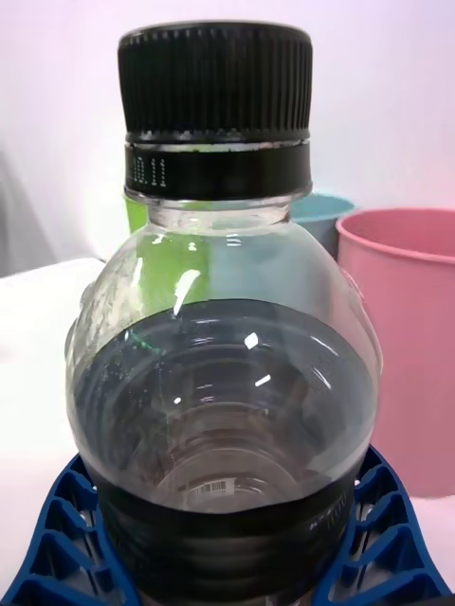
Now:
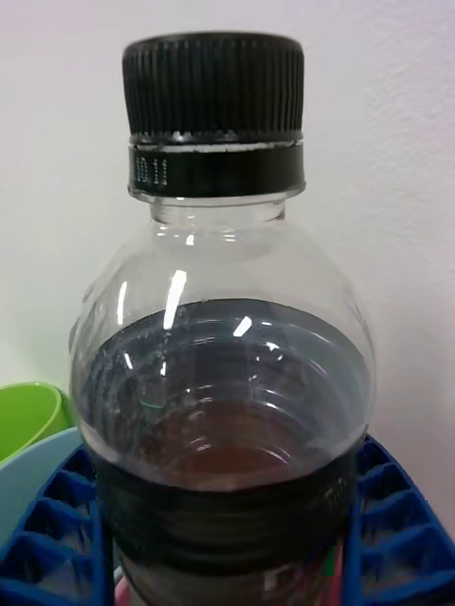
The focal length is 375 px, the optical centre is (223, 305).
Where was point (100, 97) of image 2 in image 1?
out of view
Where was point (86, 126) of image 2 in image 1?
out of view
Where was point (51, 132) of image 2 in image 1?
out of view
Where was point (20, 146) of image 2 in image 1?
out of view
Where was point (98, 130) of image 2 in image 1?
out of view
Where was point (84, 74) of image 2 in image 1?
out of view
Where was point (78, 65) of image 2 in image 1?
out of view
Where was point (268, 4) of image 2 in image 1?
out of view
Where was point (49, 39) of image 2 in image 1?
out of view
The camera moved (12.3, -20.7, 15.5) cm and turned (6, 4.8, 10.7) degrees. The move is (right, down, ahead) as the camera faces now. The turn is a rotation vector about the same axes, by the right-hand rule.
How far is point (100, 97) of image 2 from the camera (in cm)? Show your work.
Match in image 1: out of view, so can't triangulate
Depth ≈ 29.4 cm
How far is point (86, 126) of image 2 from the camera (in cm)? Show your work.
Match in image 1: out of view, so can't triangulate
Depth ≈ 30.8 cm
